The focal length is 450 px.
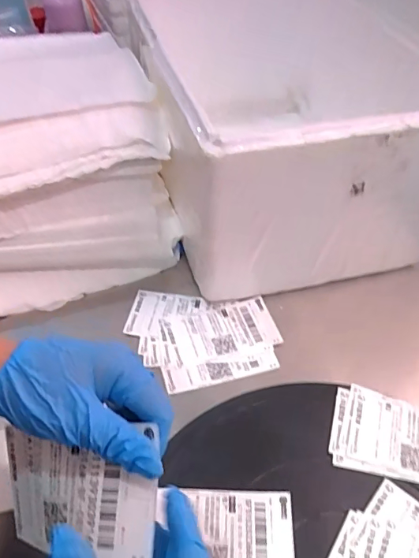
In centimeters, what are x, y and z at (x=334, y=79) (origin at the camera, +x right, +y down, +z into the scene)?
(22.4, -35.2, 85.6)

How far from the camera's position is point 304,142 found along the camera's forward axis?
441 millimetres

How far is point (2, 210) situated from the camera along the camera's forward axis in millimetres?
528

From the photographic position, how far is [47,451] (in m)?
0.27

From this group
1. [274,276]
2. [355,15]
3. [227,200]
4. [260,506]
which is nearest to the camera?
[260,506]

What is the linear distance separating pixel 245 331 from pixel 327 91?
545mm

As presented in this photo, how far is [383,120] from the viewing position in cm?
45.4

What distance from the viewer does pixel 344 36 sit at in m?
0.80

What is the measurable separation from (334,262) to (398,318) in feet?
0.35

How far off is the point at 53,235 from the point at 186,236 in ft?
0.56

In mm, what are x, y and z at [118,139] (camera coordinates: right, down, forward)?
(-103, -156, 540)

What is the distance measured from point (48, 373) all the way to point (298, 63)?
2.591ft

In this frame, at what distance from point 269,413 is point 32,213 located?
13.77 inches

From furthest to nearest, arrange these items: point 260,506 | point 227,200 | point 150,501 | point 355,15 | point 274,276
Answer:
point 355,15 → point 274,276 → point 227,200 → point 260,506 → point 150,501

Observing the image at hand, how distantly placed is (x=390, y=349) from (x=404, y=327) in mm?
43

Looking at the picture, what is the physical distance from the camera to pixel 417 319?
568mm

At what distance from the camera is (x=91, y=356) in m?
0.25

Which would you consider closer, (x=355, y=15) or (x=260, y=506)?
(x=260, y=506)

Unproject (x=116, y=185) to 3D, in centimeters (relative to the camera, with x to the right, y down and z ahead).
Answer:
(-11.0, -10.7, 55.4)

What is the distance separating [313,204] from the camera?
0.50m

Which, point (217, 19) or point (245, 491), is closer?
point (245, 491)

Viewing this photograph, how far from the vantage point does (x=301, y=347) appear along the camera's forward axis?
1.729 ft

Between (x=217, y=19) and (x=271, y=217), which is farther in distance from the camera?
(x=217, y=19)
